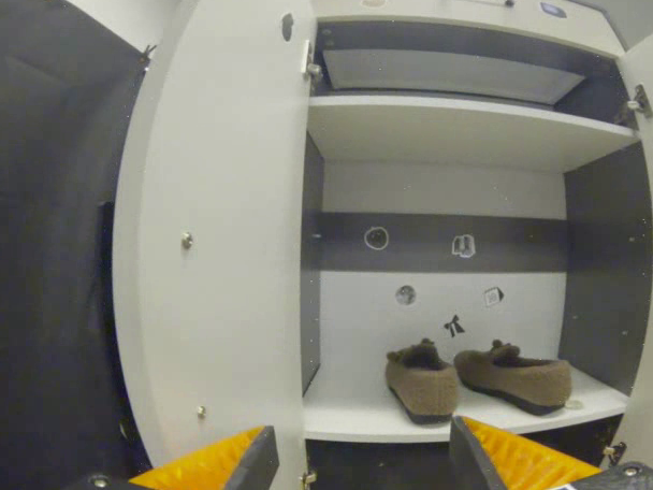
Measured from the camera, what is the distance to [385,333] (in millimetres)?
529

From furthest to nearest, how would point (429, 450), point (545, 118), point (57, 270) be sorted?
1. point (57, 270)
2. point (429, 450)
3. point (545, 118)

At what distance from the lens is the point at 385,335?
1.734 ft

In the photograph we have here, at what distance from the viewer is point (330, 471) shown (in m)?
0.398

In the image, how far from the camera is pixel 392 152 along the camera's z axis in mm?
488

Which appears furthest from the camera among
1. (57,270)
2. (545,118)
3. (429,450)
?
(57,270)

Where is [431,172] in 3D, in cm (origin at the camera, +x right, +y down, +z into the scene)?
(16.7, -13.4, 52.3)

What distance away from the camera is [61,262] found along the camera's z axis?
709 mm

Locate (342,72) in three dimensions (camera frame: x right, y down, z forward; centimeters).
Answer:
(1.9, -30.9, 47.8)

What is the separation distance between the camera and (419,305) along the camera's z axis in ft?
1.710

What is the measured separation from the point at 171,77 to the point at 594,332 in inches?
24.02

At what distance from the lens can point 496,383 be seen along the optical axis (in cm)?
38.7

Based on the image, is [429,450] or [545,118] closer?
[545,118]

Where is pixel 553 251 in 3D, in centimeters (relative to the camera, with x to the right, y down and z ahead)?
(38.3, 1.1, 48.9)

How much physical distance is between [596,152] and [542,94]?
0.161m

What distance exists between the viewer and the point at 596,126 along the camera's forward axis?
0.303m

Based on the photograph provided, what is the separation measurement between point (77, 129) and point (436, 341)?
3.594ft

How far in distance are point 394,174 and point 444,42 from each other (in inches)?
9.86

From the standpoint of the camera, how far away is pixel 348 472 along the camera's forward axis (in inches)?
15.56

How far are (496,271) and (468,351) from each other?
6.09 inches

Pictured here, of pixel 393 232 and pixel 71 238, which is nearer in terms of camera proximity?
pixel 393 232

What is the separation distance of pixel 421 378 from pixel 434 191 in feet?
1.062

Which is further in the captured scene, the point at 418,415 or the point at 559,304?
the point at 559,304
